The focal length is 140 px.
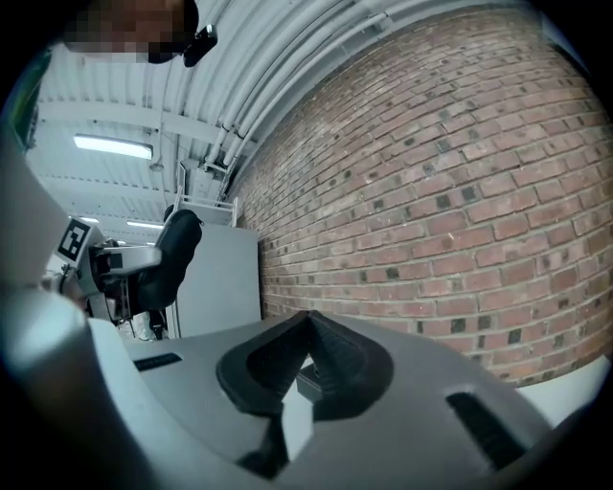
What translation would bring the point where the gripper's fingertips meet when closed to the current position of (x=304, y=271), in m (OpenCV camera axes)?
(-0.011, 0.096, 0.602)

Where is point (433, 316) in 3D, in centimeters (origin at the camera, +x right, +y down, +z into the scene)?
(35.8, 21.4, 30.7)

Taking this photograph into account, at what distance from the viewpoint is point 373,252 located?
0.467 meters

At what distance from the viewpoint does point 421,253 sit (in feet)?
1.165

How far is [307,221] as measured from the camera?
28.20 inches

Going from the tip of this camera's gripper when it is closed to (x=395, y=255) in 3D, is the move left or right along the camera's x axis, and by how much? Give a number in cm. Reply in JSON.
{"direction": "right", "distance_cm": 28.2}

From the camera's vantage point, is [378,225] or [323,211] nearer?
[378,225]

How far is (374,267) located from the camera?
0.464 meters

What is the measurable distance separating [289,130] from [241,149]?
68.3cm

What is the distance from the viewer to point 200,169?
5.271ft

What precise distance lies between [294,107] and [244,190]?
0.999m

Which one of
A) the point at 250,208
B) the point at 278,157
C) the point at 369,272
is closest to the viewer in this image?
the point at 369,272

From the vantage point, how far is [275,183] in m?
1.006

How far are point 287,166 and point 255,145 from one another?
3.436 ft

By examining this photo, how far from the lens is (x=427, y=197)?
0.348 metres

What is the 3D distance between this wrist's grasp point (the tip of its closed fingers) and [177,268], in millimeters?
204

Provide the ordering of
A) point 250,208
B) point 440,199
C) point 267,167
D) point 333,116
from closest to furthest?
1. point 440,199
2. point 333,116
3. point 267,167
4. point 250,208

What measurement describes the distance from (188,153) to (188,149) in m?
0.077

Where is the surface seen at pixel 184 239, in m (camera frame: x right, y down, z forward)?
(-0.187, -0.003, 0.180)

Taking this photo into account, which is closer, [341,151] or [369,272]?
[369,272]

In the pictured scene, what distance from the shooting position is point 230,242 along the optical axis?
2.743ft

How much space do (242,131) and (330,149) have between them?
105.0cm

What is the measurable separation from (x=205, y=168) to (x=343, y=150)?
1912 mm

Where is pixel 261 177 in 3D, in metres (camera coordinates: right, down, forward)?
(-0.429, -0.587, 1.228)

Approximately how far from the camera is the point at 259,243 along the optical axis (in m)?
1.105

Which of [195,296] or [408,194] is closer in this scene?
[408,194]

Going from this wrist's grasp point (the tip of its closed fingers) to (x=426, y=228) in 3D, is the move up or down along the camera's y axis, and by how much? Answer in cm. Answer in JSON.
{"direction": "up", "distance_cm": 9.1}
